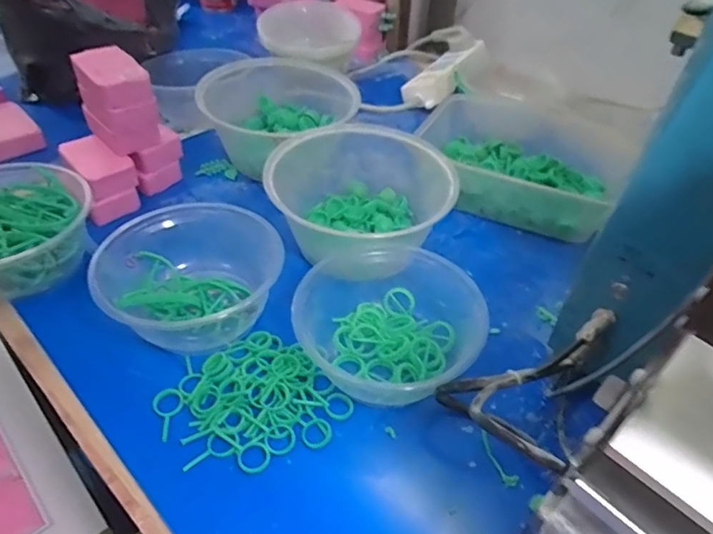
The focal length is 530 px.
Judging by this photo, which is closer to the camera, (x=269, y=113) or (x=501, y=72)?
(x=269, y=113)

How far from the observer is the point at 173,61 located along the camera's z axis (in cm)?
67.2

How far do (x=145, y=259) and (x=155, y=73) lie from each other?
1.160 feet

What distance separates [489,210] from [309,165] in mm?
188

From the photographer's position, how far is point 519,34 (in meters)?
0.815

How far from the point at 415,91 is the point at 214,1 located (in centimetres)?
46.3

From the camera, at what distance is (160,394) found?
1.250 feet

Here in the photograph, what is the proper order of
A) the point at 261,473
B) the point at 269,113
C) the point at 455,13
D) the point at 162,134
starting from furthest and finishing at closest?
the point at 455,13 → the point at 269,113 → the point at 162,134 → the point at 261,473

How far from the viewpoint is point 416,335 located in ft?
1.331

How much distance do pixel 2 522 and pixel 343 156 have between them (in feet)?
1.518

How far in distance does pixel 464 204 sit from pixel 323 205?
0.145 m

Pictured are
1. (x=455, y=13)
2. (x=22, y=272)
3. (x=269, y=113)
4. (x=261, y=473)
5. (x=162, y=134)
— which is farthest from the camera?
(x=455, y=13)

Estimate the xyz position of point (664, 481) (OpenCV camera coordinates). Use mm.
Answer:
(101, 70, 166)

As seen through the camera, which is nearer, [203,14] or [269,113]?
[269,113]

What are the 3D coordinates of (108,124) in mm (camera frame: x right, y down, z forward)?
(-227, -131, 501)

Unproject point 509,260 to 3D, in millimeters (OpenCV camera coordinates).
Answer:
(152, -6, 516)

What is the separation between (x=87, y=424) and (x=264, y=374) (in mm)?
119

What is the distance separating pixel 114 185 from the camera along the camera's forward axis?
511mm

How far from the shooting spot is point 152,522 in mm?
323

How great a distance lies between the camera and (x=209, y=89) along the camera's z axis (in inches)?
23.29

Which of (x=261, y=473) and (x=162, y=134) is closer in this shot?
(x=261, y=473)

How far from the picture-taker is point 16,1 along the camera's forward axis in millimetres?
611

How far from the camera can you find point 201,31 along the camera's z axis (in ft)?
2.906
